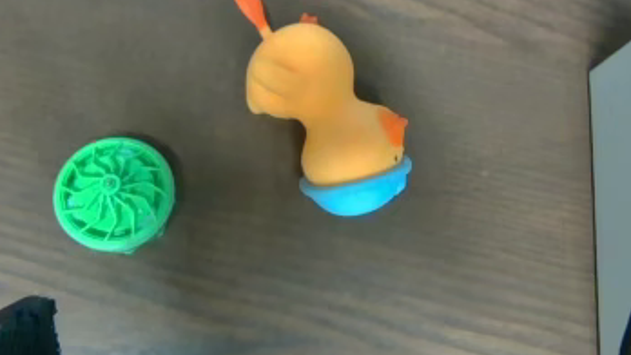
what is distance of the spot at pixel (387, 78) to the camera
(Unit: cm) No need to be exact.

33 centimetres

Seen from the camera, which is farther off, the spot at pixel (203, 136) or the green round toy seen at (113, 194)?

the spot at pixel (203, 136)

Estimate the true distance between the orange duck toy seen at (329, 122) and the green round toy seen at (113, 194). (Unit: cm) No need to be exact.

10 centimetres

